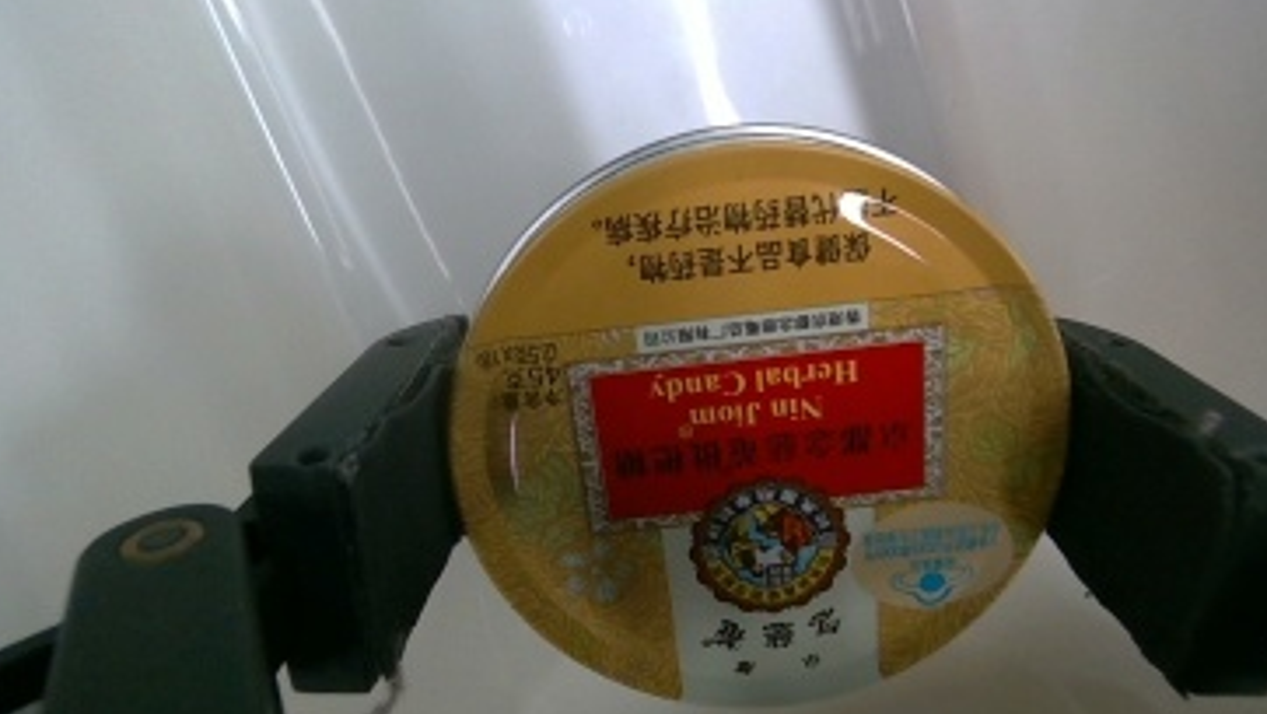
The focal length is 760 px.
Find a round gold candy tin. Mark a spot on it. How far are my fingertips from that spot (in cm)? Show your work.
Where the fingertips would meet: at (744, 365), depth ≈ 11.2 cm
Round gold candy tin: at (761, 390), depth ≈ 8.1 cm
Ahead = object depth - fingertip depth = 8.1 - 11.2 = -3.1 cm
Right of the fingertips ≈ -0.1 cm
Down from the fingertips ≈ 0.1 cm
Straight-line distance = √(ahead² + right² + down²) = √((-3.1)² + (-0.1)² + 0.1²) = 3.1 cm
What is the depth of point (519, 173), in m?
0.17
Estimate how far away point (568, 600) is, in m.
0.09
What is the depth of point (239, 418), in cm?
17.8
